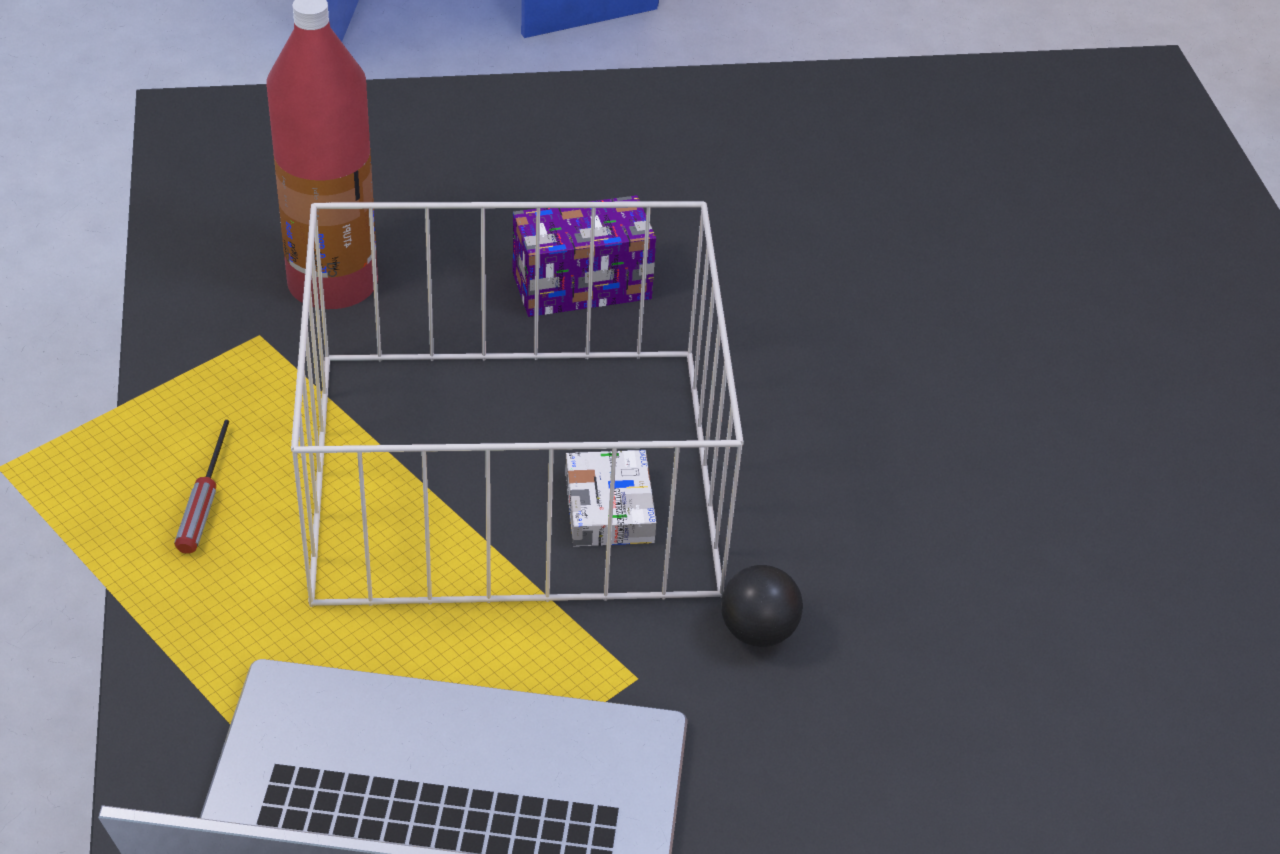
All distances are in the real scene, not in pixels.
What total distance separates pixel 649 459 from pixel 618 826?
396 millimetres

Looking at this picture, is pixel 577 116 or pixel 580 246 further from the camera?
pixel 577 116

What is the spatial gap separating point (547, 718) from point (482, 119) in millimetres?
810

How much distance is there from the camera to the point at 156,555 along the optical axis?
159.4 centimetres

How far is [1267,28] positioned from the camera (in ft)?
11.426

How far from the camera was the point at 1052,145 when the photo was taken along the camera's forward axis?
207.7 centimetres

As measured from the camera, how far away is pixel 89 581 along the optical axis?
2.411 metres

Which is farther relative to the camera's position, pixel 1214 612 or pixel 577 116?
pixel 577 116

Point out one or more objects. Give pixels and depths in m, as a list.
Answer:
- bottle (322,157): 1.699 m
- box (573,257): 1.794 m

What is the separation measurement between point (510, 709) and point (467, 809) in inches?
3.83

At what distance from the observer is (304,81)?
1.655 metres

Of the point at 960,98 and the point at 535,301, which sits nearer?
the point at 535,301

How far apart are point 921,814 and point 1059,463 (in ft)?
1.369

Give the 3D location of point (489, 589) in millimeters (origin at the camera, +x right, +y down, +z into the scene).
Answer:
(-124, 134, 1563)

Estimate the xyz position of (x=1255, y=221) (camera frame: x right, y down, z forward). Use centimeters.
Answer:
(64.9, -21.7, 199.9)

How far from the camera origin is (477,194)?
1963 mm

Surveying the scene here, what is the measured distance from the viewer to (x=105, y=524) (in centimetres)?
161.5

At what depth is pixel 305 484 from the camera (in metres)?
1.531
